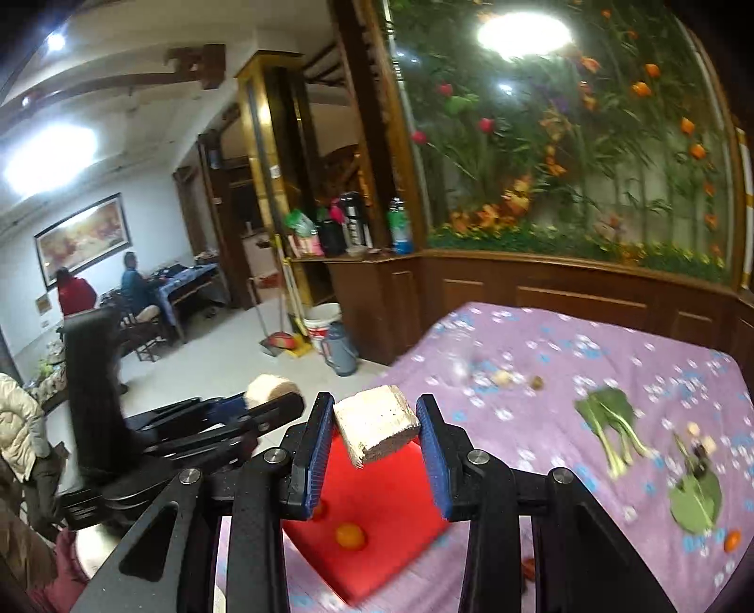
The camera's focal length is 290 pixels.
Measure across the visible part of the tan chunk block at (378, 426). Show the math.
Real span ≈ 2.8 cm
Edge pixels: (363, 390), (390, 454)
Span in pixels = √((390 − 363)² + (454 − 390)²) = 69 px
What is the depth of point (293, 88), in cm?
167.4
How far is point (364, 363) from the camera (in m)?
1.999
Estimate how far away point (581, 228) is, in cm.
101.6
